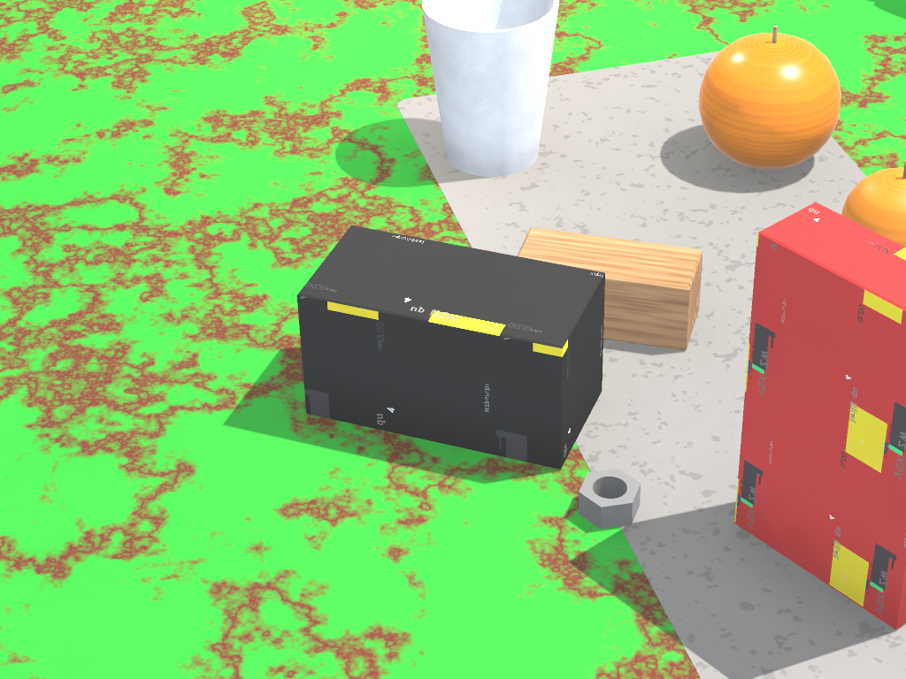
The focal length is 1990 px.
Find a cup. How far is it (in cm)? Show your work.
Pixel: (491, 80)
Opposite edges: (435, 88), (546, 88)
Apparent span = 546 − 435 = 111 px
Actual span ≈ 6.4 cm
Distance = focal length × actual span ÷ apparent span = 1990 × 6.4 ÷ 111 = 114.7 cm
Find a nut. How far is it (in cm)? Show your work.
Pixel: (609, 499)
Opposite edges: (579, 499), (639, 499)
Apparent span = 639 − 579 = 60 px
Actual span ≈ 2.8 cm
Distance = focal length × actual span ÷ apparent span = 1990 × 2.8 ÷ 60 = 92.9 cm
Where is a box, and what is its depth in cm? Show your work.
Pixel: (453, 344)
Opposite edges: (299, 317), (602, 374)
Apparent span = √((602 − 299)² + (374 − 317)²) = 308 px
Actual span ≈ 15.3 cm
Distance = focal length × actual span ÷ apparent span = 1990 × 15.3 ÷ 308 = 98.9 cm
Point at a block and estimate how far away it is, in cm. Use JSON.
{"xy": [634, 283], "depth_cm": 101.9}
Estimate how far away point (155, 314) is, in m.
1.07
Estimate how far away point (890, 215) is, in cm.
104.8
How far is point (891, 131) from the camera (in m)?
1.22
